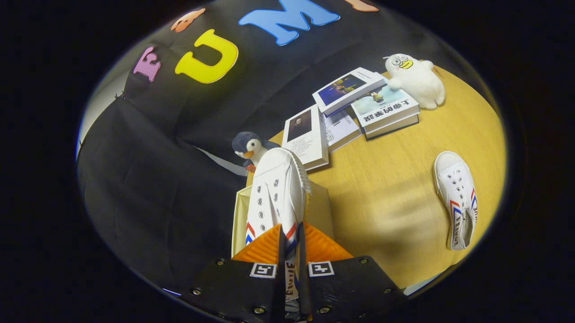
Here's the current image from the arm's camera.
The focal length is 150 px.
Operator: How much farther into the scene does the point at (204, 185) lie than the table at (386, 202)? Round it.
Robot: 22 inches
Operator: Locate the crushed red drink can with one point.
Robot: no crushed red drink can visible
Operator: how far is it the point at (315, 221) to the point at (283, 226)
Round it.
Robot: 6 inches
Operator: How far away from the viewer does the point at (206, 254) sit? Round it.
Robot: 24 inches
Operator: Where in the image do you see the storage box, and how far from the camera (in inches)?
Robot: (320, 211), 12 inches
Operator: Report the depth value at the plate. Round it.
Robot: not in view
